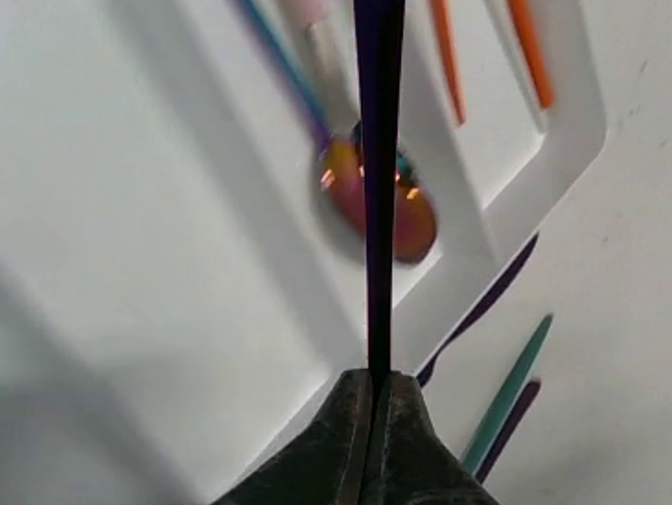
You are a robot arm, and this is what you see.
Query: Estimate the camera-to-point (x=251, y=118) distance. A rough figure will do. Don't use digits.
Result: two hundred fifty-eight millimetres
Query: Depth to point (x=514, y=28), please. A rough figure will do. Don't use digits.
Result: three hundred fifty-one millimetres
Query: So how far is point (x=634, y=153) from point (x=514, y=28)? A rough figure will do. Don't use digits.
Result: one hundred fifty-four millimetres
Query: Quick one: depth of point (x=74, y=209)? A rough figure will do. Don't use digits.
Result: two hundred twenty-two millimetres
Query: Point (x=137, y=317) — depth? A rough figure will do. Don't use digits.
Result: two hundred thirty-nine millimetres
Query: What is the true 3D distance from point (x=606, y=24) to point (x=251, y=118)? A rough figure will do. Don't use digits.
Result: two hundred fifty-four millimetres
